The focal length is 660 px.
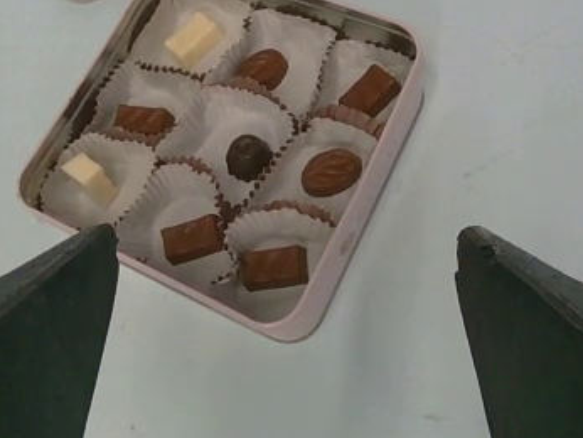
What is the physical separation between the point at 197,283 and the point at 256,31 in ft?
0.535

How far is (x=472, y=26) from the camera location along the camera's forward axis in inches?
16.19

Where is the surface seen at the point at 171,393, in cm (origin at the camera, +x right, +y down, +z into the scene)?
(-6.7, 9.6, 37.5)

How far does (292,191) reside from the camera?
37.6cm

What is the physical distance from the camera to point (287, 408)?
36.2 cm

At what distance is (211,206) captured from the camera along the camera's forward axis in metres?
0.379

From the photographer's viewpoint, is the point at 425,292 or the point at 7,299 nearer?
the point at 7,299

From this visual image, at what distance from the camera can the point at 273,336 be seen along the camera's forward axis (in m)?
0.348

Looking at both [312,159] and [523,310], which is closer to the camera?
[523,310]

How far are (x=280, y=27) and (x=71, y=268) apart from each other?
1.054 feet

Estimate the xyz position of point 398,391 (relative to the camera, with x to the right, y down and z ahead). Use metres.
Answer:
(0.056, 0.090, 0.354)

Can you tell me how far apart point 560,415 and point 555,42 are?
0.354 meters

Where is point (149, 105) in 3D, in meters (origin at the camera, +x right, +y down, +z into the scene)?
(-0.090, -0.072, 0.413)

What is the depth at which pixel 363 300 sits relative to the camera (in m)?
0.372

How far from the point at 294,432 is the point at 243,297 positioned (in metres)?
0.076

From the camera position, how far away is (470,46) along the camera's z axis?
40.7cm

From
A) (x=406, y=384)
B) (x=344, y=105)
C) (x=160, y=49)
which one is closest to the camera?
(x=406, y=384)

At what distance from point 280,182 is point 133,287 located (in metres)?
0.109

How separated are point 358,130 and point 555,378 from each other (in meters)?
0.287

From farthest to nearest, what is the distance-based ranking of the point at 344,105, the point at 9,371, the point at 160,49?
the point at 160,49 → the point at 344,105 → the point at 9,371

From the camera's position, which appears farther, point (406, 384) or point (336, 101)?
point (336, 101)

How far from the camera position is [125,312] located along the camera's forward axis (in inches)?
15.54

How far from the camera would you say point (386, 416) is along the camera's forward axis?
1.153 feet
